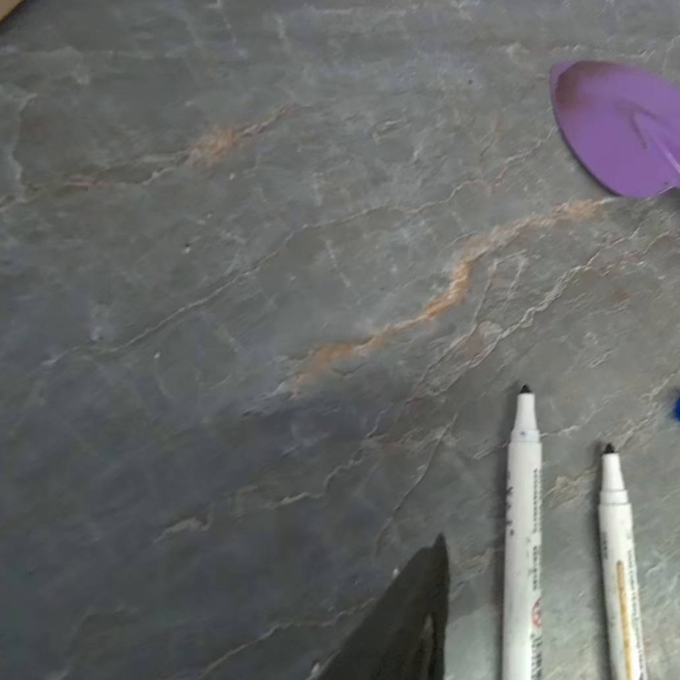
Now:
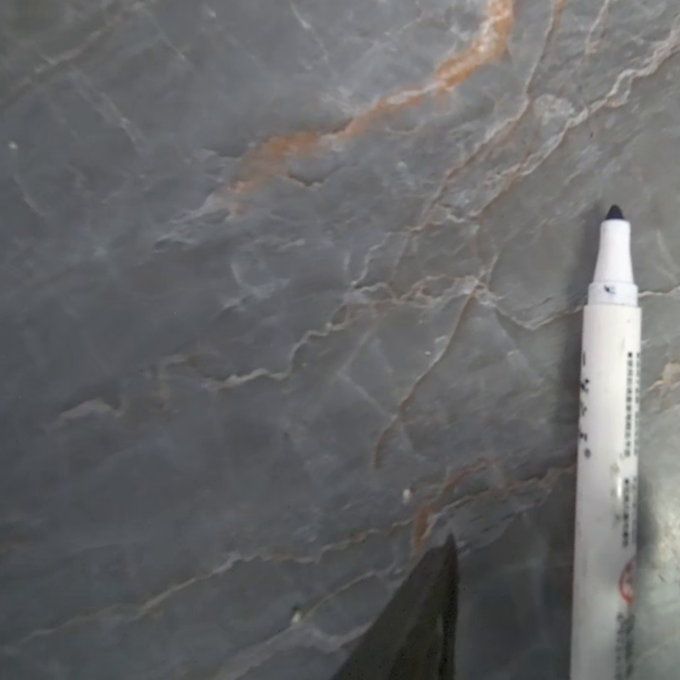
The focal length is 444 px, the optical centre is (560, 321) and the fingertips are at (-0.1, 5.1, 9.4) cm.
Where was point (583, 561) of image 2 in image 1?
[510, 602]
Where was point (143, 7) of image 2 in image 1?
[251, 274]
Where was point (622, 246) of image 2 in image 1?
[530, 408]
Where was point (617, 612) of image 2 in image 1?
[531, 633]
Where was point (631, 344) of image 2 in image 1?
[536, 465]
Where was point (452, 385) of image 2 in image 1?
[427, 497]
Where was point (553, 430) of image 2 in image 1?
[489, 522]
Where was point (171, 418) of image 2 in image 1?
[241, 528]
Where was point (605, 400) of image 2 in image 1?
[522, 499]
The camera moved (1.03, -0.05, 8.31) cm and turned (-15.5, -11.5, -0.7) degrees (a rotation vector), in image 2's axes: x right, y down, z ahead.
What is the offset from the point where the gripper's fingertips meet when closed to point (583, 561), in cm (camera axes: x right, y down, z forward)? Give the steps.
Same point in image 1: (510, 602)
Lens distortion: small, but non-square pixels can throw off triangulation
Estimated depth ≈ 9.7 cm
Right of the camera ≈ 0.5 cm
Down from the camera ≈ 4.9 cm
From the fingertips = (right, down, depth) − fingertips = (0.5, 4.9, 9.7) − (-0.1, 5.1, 9.4) = (0.6, -0.2, 0.3) cm
Is that point where the fingertips would close? yes
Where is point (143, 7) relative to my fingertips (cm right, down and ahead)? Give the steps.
Same point in image 1: (251, 274)
Lens distortion: small
Corrected for the turn = (251, 274) rotated by (15.5, 11.5, 0.7) degrees = (355, 155)
Disparity in x = 355 − 143 = 212 px
Pixels from centre = 355 − 560 = -205 px
Depth = (focal length × move right − pixels from centre × move ahead) ÷ disparity = (444 × 1.03 − (-205) × 8.31) ÷ 212 = (457.32 − (-1703.55)) ÷ 212 = 2160.87 ÷ 212 = 10.2 cm
Right of the camera ≈ -9.6 cm
Down from the camera ≈ -6.8 cm
From the fingertips = (right, down, depth) − fingertips = (-9.6, -6.8, 10.2) − (-0.1, 5.1, 9.4) = (-9.5, -11.9, 0.8) cm
Is that point where the fingertips would close? no
